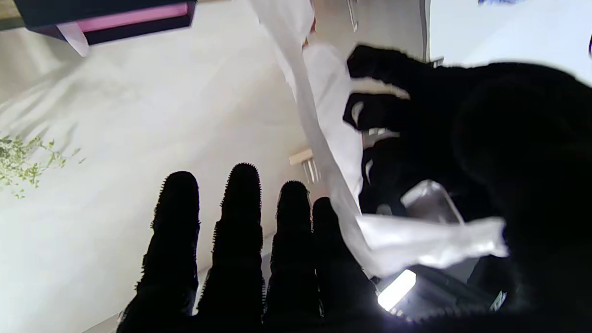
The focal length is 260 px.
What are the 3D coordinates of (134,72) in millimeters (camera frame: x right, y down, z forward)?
(-336, -196, 534)

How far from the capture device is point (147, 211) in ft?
2.018

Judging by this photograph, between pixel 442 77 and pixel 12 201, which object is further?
pixel 12 201

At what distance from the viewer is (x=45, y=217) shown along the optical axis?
0.508 meters

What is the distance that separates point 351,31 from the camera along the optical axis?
796 millimetres

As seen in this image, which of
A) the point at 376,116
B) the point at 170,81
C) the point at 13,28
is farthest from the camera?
the point at 170,81

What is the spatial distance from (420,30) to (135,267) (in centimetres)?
116.3

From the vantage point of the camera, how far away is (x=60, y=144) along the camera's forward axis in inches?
19.46

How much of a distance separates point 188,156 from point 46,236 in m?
0.319

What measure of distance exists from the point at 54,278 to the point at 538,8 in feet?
4.741

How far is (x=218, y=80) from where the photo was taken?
0.633 metres

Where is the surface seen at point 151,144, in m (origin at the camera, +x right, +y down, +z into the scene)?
(-0.328, -0.050, 0.588)

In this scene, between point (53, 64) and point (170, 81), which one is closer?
point (53, 64)

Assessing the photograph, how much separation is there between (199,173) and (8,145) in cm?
34.5

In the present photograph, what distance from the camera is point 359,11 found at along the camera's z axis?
0.796 m

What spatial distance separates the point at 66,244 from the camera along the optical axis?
53.7cm

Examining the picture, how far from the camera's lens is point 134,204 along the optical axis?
598 millimetres

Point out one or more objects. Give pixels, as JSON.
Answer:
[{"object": "hanging glove", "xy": [324, 151]}, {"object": "container", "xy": [103, 17]}]
